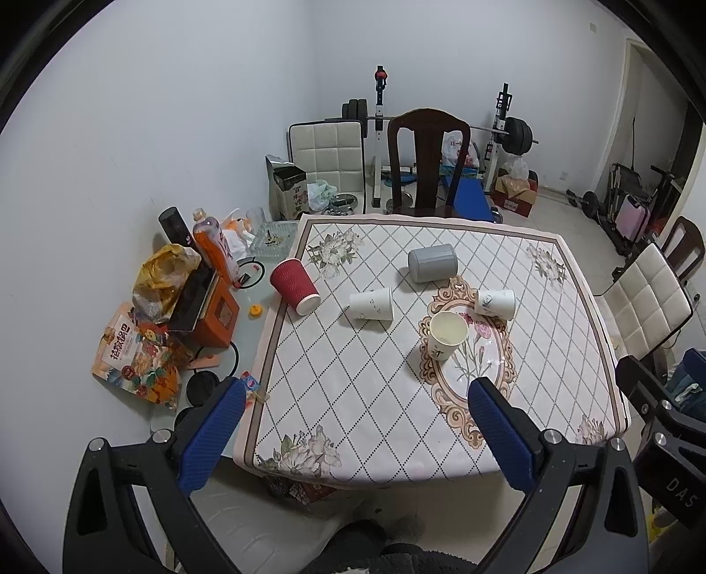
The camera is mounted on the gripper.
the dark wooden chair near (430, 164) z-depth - 47in
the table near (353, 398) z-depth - 19in
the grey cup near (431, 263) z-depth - 23in
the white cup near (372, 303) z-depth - 21in
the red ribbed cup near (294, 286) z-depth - 22in
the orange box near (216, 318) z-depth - 20in
